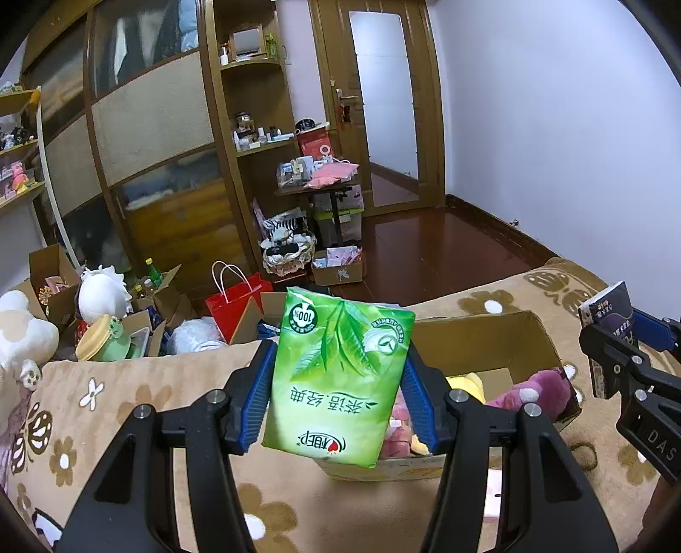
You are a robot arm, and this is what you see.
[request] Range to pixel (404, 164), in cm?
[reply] 184.9
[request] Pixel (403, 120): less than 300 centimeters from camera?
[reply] Yes
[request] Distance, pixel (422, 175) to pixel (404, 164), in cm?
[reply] 17.3
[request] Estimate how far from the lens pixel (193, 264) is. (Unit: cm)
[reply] 128.2
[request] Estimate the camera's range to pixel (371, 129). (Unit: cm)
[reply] 165.9
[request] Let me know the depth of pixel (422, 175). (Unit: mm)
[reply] 1885
